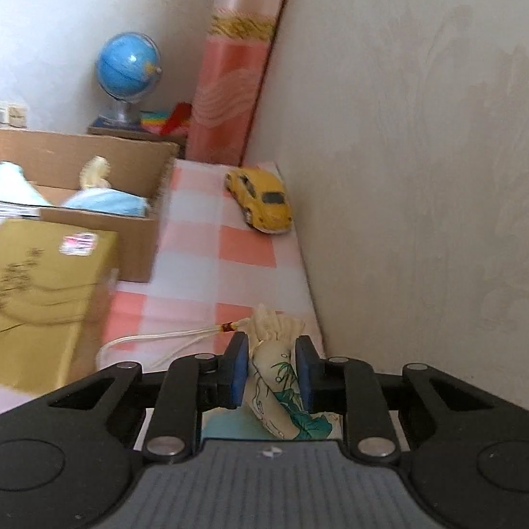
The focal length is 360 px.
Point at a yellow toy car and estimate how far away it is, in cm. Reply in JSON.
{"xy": [259, 191], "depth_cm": 37.1}
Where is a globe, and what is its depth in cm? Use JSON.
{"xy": [128, 68], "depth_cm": 86.1}
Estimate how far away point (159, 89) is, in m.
1.094
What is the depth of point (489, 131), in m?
0.136
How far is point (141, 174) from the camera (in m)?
0.343
